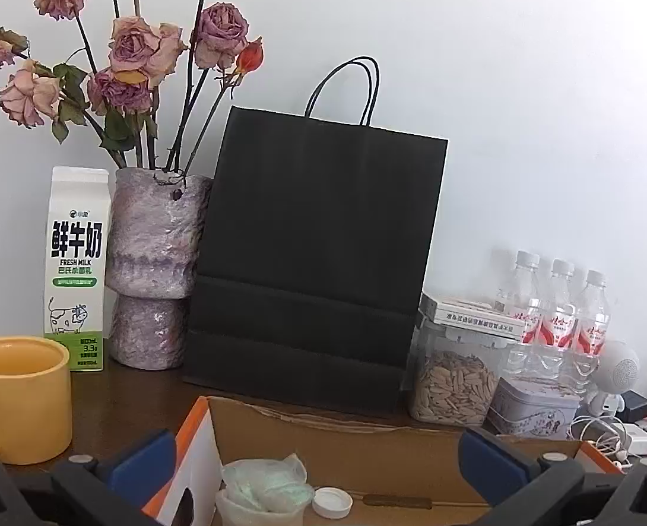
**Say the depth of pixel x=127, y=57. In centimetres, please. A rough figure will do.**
37 centimetres

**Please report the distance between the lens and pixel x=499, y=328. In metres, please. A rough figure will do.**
0.43 metres

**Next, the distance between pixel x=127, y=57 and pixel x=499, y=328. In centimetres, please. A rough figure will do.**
47 centimetres

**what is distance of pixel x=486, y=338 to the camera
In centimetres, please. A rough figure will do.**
47 centimetres

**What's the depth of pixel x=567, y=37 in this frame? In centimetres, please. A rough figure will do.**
57 centimetres

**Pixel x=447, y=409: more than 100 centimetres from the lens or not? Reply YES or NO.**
NO

